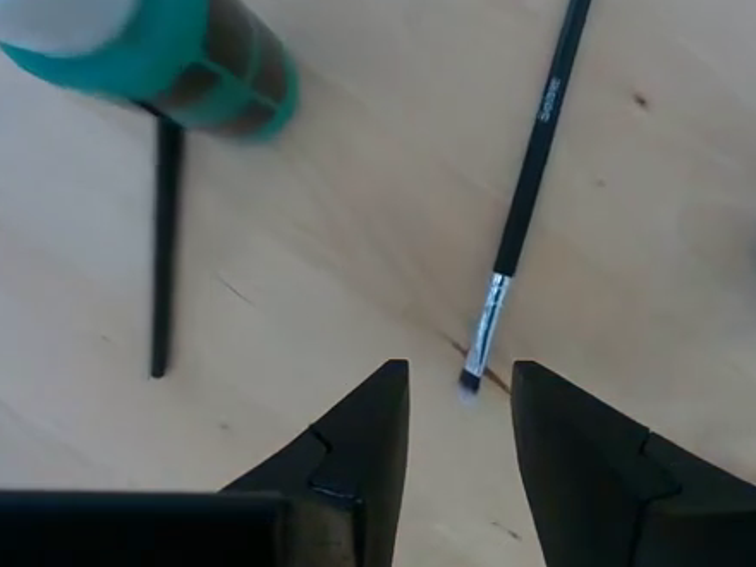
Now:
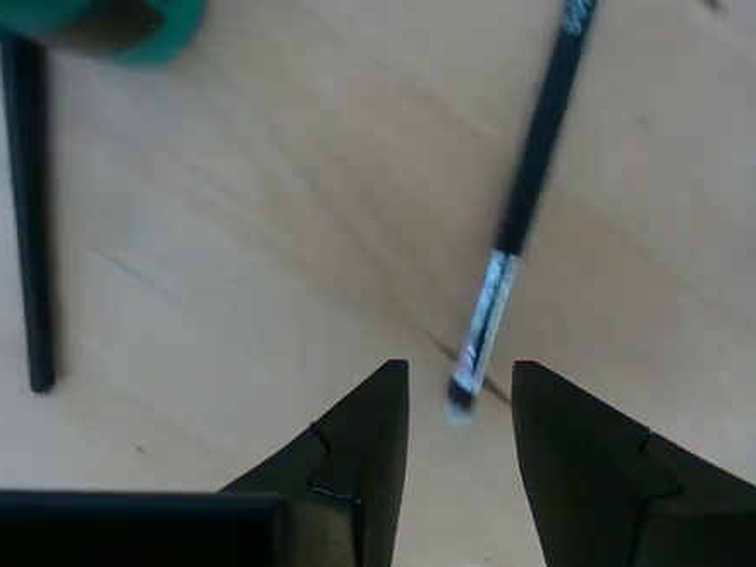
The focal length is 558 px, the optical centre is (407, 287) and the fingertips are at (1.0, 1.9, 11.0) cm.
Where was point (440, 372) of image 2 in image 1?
[454, 365]
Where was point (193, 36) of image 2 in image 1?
[286, 125]
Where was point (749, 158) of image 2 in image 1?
[675, 207]
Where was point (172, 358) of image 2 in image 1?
[255, 353]
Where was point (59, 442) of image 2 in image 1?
[164, 419]
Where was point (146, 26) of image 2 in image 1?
[263, 119]
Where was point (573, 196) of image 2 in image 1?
[552, 232]
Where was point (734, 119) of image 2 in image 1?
[663, 180]
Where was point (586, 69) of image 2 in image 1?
[557, 146]
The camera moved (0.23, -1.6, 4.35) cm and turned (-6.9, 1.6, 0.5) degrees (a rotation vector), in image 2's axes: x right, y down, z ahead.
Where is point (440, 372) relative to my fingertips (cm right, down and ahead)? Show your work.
Match in image 1: (454, 365)
Lens distortion: small
Corrected for the turn = (454, 365) rotated by (6.9, -1.6, -0.5) degrees = (438, 297)
Parallax in y = 297 - 372 = -75 px
Pixels from centre = 297 - 287 = 10 px
Depth = (focal length · move down - pixels from centre · move ahead) / parallax = (558 · (-1.6) - 10 · 4.35) / (-75) = (-892.8 - 43.5) / (-75) = -936.3 / (-75) = 12.5 cm
Right of the camera = (x - centre x) · depth / focal length = (440 - 407) · 12.5 / 558 = 0.7 cm
Down from the camera = (y - centre y) · depth / focal length = (372 - 287) · 12.5 / 558 = 1.9 cm
Offset = (right, down, depth) - fingertips = (0.7, 1.9, 12.5) - (1.0, 1.9, 11.0) = (-0.3, 0.0, 1.5) cm
Between the fingers? maybe
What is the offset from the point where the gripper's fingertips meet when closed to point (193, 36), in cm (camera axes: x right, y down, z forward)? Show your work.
Match in image 1: (286, 125)
Lens distortion: small
Corrected for the turn = (286, 125) rotated by (6.9, -1.6, -0.5) degrees = (262, 49)
Parallax in x = 262 - 193 = 69 px
Pixels from centre = 262 - 407 = -145 px
Depth = (focal length · move right - pixels from centre · move ahead) / parallax = (558 · 0.23 - (-145) · 4.35) / 69 = (128.34 - (-630.75)) / 69 = 759.09 / 69 = 11.0 cm
Right of the camera = (x - centre x) · depth / focal length = (193 - 407) · 11.0 / 558 = -4.2 cm
Down from the camera = (y - centre y) · depth / focal length = (36 - 287) · 11.0 / 558 = -4.9 cm
Offset = (right, down, depth) - fingertips = (-4.2, -4.9, 11.0) - (1.0, 1.9, 11.0) = (-5.2, -6.8, 0.0) cm
Between the fingers? no
